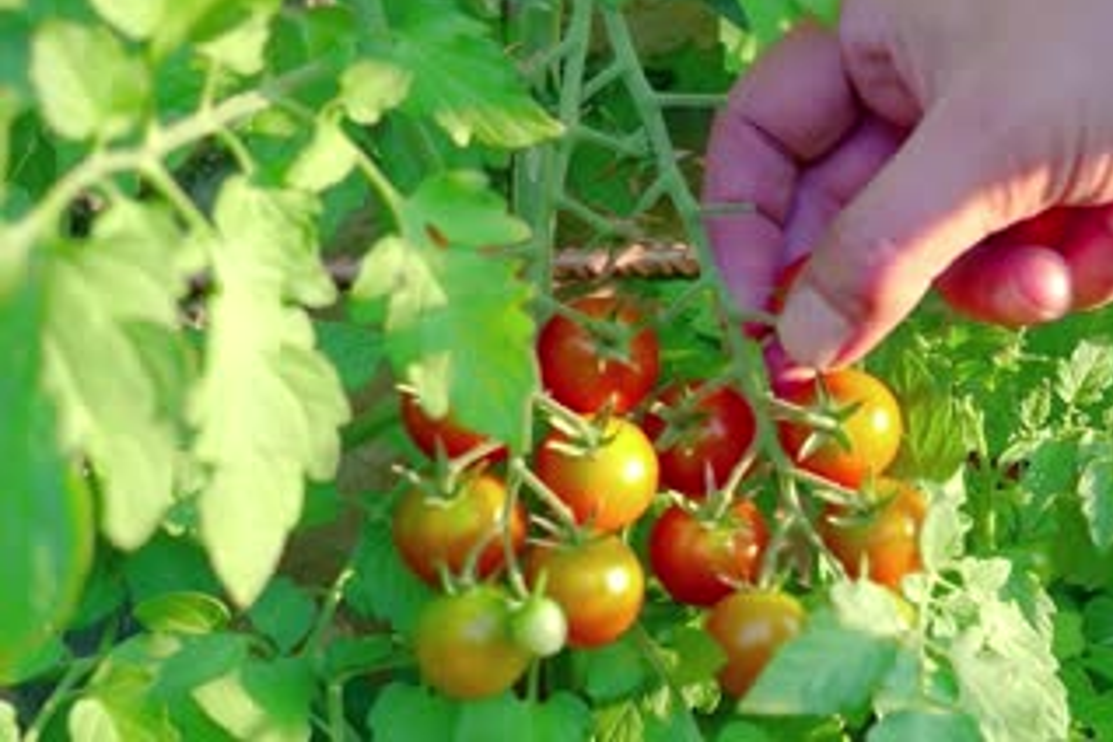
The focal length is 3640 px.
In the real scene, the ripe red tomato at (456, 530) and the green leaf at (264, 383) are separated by 13.6cm, point to point.
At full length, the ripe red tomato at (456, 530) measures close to 2.6cm.
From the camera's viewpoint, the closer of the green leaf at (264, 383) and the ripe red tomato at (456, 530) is the green leaf.
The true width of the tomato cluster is 10.2cm.
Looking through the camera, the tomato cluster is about 72.0cm away.
